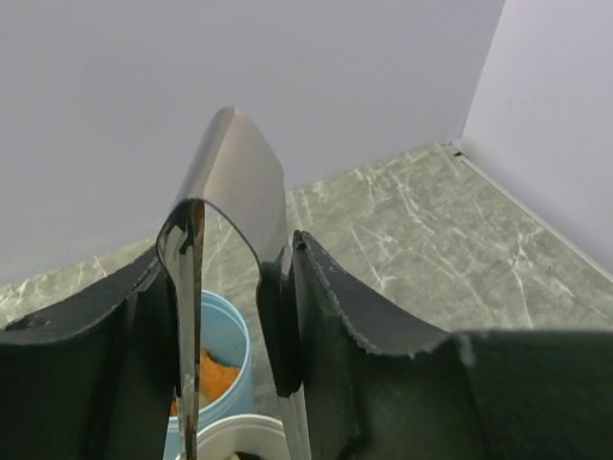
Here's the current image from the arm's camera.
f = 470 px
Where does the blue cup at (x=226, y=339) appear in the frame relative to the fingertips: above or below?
The blue cup at (x=226, y=339) appears below the fingertips in the frame.
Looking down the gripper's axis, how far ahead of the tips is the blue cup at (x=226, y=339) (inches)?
Still 2.8 in.
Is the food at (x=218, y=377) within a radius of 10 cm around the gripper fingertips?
no
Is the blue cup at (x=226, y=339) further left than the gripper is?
yes
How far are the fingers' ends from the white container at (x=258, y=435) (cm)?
23.7 cm, roughly.
